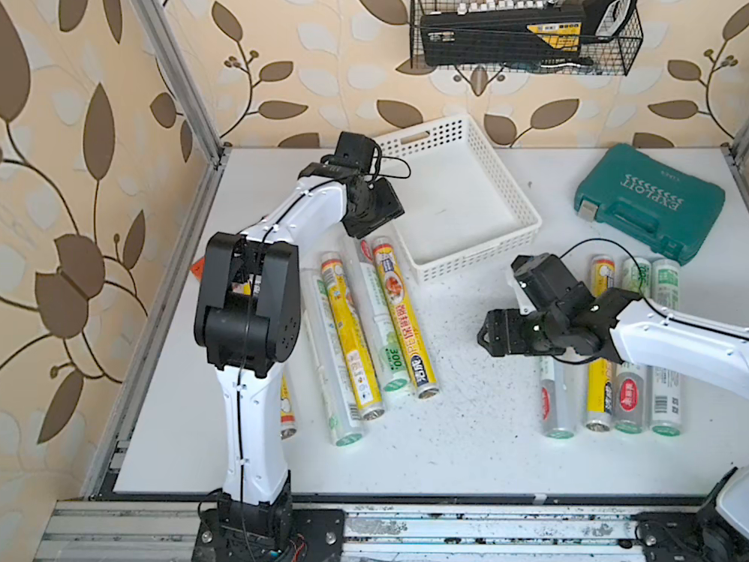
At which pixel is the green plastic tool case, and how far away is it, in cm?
(651, 204), 107.3 cm
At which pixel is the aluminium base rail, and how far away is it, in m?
(75, 543), 0.759 m
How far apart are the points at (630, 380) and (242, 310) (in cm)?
59.9
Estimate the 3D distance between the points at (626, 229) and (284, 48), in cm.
74.8
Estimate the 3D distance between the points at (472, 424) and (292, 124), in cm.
72.7
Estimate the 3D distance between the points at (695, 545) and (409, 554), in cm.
38.6
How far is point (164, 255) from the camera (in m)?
1.095
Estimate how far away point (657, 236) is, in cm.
102.5
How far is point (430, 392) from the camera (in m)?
0.866
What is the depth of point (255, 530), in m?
0.655
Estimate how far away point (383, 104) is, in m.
1.174
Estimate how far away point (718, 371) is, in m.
0.523
